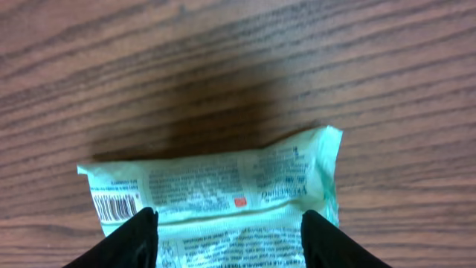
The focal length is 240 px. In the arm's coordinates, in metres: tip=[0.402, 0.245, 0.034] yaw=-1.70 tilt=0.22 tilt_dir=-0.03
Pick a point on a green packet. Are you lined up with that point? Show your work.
Green packet: pixel (230, 199)
Going straight down, the gripper lands at: (236, 207)
Gap right in the image ≈ -0.002 m
Gap up in the image ≈ 0.004 m
Image right, in the arm's axes = (cos(yaw), sin(yaw)) = (cos(-1.70), sin(-1.70)) = (-0.129, -0.992)
Image up, in the arm's axes = (-sin(yaw), cos(yaw)) = (0.992, -0.129)
Move = gap right · image right + gap up · image up = -0.002 · (-0.129, -0.992) + 0.004 · (0.992, -0.129) = (0.004, 0.001) m
New position = tip + move = (0.402, 0.245) + (0.004, 0.001) = (0.406, 0.246) m
Distance to move = √(0.004² + 0.001²) = 0.004 m
Lined up (within 0.02 m)? 0.004 < 0.02, so yes
